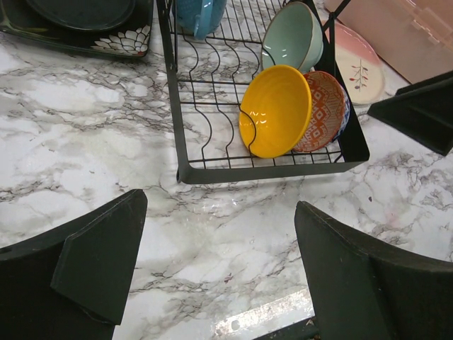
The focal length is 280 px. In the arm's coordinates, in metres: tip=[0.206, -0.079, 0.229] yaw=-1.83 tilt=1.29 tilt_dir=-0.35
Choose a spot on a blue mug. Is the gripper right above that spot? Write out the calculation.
Blue mug: pixel (199, 15)
Where the gripper would land: (166, 255)
Offset right in the picture ≈ 0.008 m
Offset up in the picture ≈ 0.319 m
Picture right, in the arm's axes = (cos(yaw), sin(yaw)) = (cos(-1.83), sin(-1.83)) = (-0.256, -0.967)
Picture up, in the arm's axes = (-sin(yaw), cos(yaw)) = (0.967, -0.256)
Move = offset right × picture right + offset up × picture up = 0.008 × (-0.256, -0.967) + 0.319 × (0.967, -0.256) = (0.306, -0.089) m
New position = tip + move = (0.206, -0.079) + (0.306, -0.089) = (0.512, -0.168) m
Length of the move = √(0.306² + (-0.089)²) = 0.319 m
Lined up (within 0.02 m)? 0.319 ≥ 0.02, so no
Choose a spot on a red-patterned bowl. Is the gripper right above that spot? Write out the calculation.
Red-patterned bowl: pixel (328, 95)
Where the gripper would land: (166, 255)
Offset right in the picture ≈ 0.189 m
Offset up in the picture ≈ 0.207 m
Picture right, in the arm's axes = (cos(yaw), sin(yaw)) = (cos(-1.83), sin(-1.83)) = (-0.256, -0.967)
Picture up, in the arm's axes = (-sin(yaw), cos(yaw)) = (0.967, -0.256)
Move = offset right × picture right + offset up × picture up = 0.189 × (-0.256, -0.967) + 0.207 × (0.967, -0.256) = (0.152, -0.236) m
New position = tip + move = (0.206, -0.079) + (0.152, -0.236) = (0.358, -0.315) m
Length of the move = √(0.152² + (-0.236)²) = 0.281 m
Lined up (within 0.02 m)? 0.281 ≥ 0.02, so no
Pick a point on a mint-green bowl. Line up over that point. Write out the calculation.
Mint-green bowl: pixel (293, 38)
Where the gripper would land: (166, 255)
Offset right in the picture ≈ 0.164 m
Offset up in the picture ≈ 0.336 m
Picture right, in the arm's axes = (cos(yaw), sin(yaw)) = (cos(-1.83), sin(-1.83)) = (-0.256, -0.967)
Picture up, in the arm's axes = (-sin(yaw), cos(yaw)) = (0.967, -0.256)
Move = offset right × picture right + offset up × picture up = 0.164 × (-0.256, -0.967) + 0.336 × (0.967, -0.256) = (0.283, -0.245) m
New position = tip + move = (0.206, -0.079) + (0.283, -0.245) = (0.489, -0.324) m
Length of the move = √(0.283² + (-0.245)²) = 0.374 m
Already lined up (within 0.02 m)? 0.374 ≥ 0.02, so no
